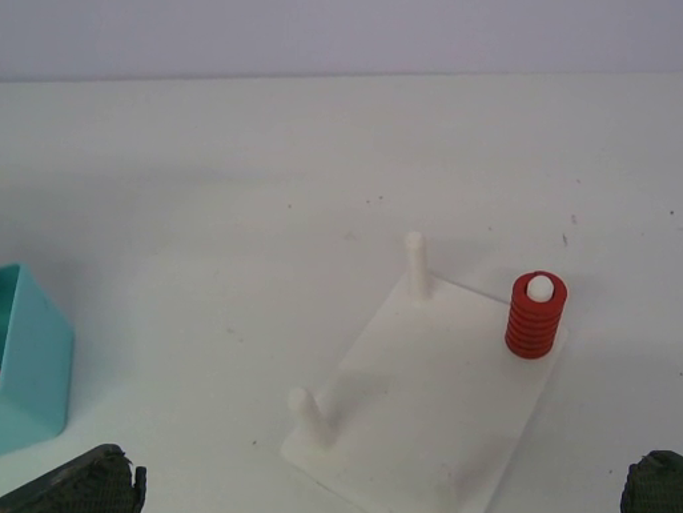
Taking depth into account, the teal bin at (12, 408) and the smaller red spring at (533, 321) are 32 cm apart.
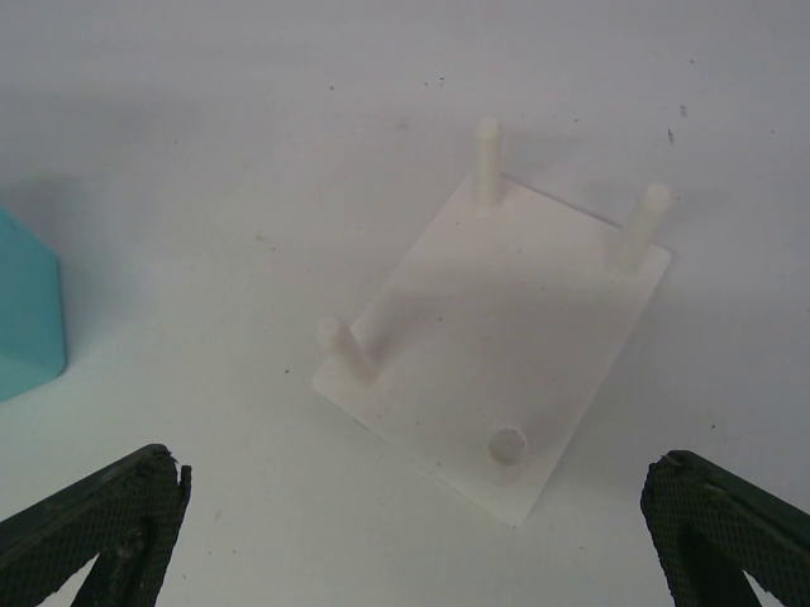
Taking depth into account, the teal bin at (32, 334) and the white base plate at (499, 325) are 26 cm apart.
